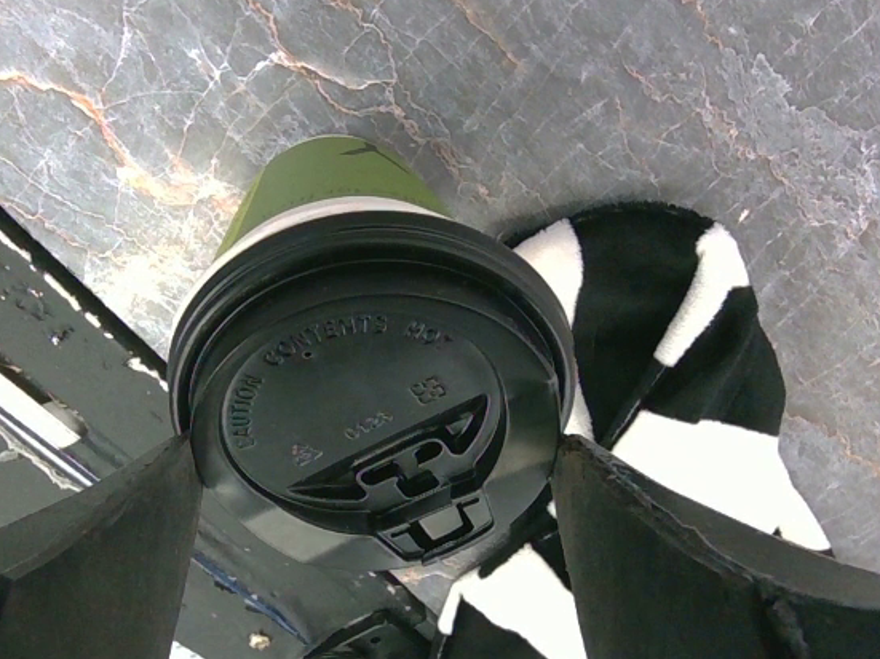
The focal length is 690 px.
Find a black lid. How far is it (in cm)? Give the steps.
Location: (374, 367)
Endpoints: (175, 412), (572, 368)
Span in pixels = √((572 − 175)² + (412 − 368)²) = 399 px
Physical span ≈ 8.4 cm
Distance = focal length × physical span ÷ span in pixels = 690 × 8.4 ÷ 399 = 14.5 cm
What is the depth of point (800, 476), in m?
0.365
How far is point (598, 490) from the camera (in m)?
0.116
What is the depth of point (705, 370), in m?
0.265
